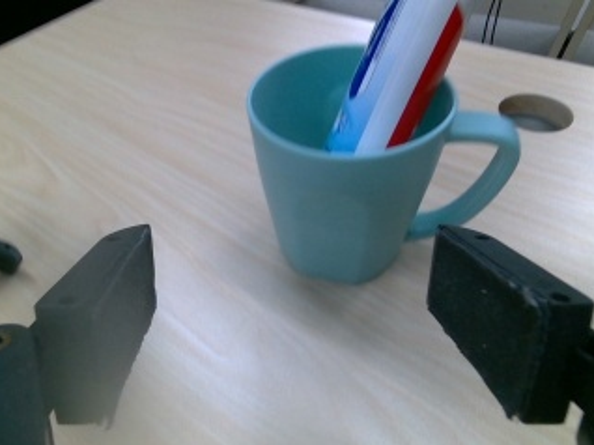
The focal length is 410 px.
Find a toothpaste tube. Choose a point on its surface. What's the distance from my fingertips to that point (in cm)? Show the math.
Where the fingertips would meet: pixel (289, 247), depth ~ 11.2 cm
Toothpaste tube: pixel (415, 36), depth ~ 15.0 cm
Ahead = object depth - fingertip depth = 15.0 - 11.2 = 3.8 cm
Right of the fingertips ~ 5.0 cm
Down from the fingertips ~ -7.6 cm
Straight-line distance = sqrt(ahead**2 + right**2 + down**2) = sqrt(3.8**2 + 5.0**2 + (-7.6)**2) = 9.9 cm
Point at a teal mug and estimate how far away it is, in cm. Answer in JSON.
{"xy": [344, 200], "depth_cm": 16.8}
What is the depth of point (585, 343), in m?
0.066
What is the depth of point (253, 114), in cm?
16.9
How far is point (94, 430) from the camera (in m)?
0.192
